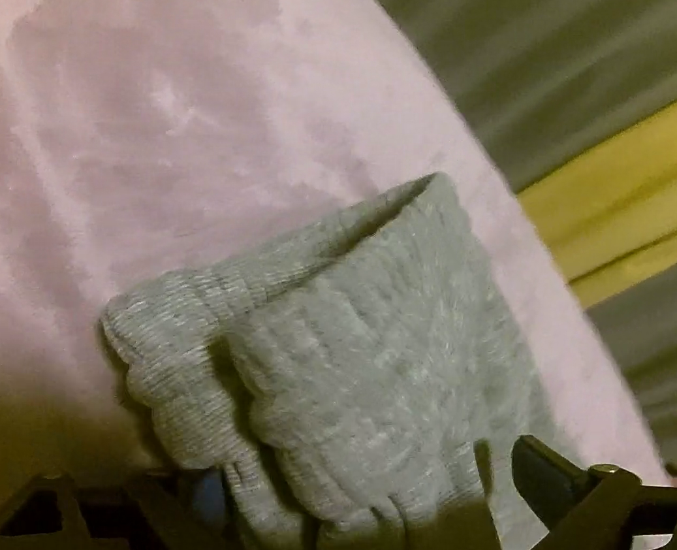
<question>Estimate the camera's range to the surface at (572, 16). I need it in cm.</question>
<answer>About 86.9 centimeters</answer>
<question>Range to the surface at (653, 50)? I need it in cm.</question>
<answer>About 80.9 centimeters</answer>
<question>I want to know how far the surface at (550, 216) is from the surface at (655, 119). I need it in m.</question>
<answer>About 0.352 meters</answer>
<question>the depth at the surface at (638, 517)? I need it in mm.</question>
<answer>About 70 millimeters</answer>
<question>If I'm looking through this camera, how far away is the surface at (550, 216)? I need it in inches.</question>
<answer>About 42.7 inches</answer>
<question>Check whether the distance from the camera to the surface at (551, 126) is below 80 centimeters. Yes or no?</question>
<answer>No</answer>
